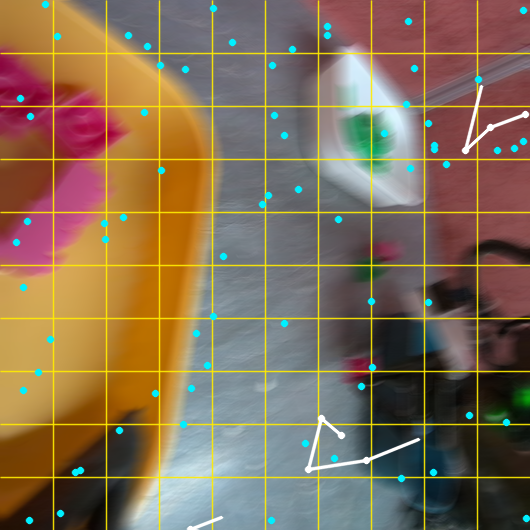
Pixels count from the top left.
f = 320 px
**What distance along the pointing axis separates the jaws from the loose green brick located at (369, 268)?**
349 mm.

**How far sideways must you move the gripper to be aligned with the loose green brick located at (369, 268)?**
110 mm right.

